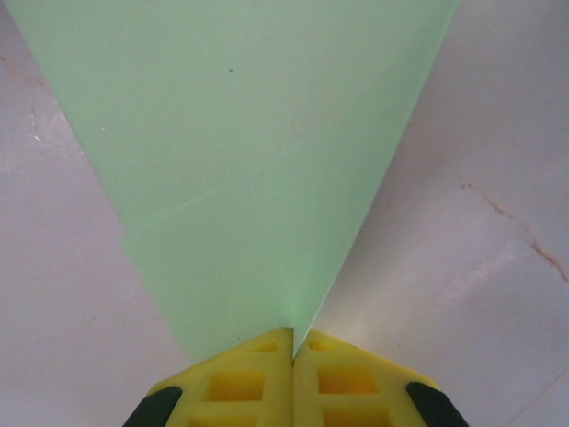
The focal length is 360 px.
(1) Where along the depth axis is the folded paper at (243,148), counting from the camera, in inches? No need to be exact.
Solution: 4 in.
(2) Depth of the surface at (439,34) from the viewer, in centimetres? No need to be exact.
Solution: 9 cm.
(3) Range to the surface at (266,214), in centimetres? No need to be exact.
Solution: 9 cm.
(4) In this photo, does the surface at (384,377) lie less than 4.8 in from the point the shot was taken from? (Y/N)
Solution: Y.
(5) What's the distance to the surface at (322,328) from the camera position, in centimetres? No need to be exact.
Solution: 10 cm.
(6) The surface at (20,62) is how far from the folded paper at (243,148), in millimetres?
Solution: 64 mm.
